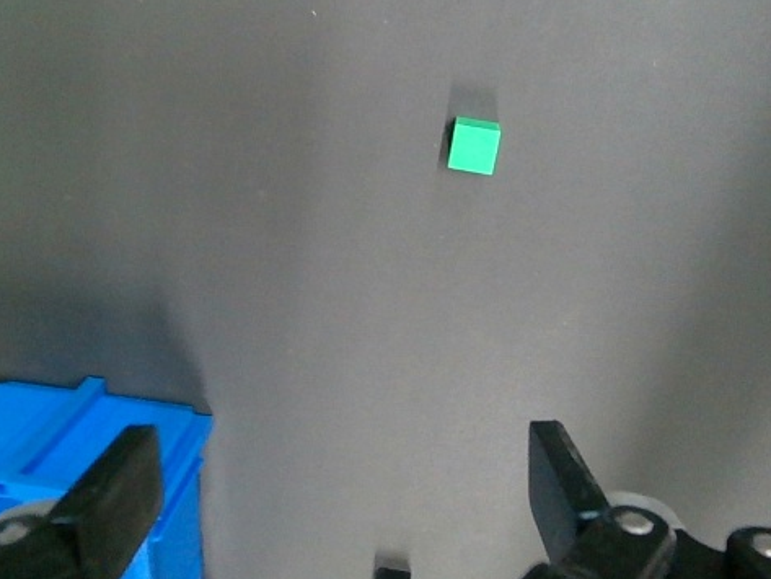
How far does the green cube at (473, 145) sit to either side of the jaws?
A: left 0.076 m
B: right 0.076 m
Answer: B
How far to go forward till I'm level with the green cube at (473, 145)?
A: 0.165 m
B: 0.083 m
C: 0.328 m
D: 0.042 m
Answer: C
Compute the up-down displacement of the green cube at (473, 145) from the gripper's pointing axis in the end effector's frame.
A: down 0.095 m
B: up 0.095 m
Answer: B
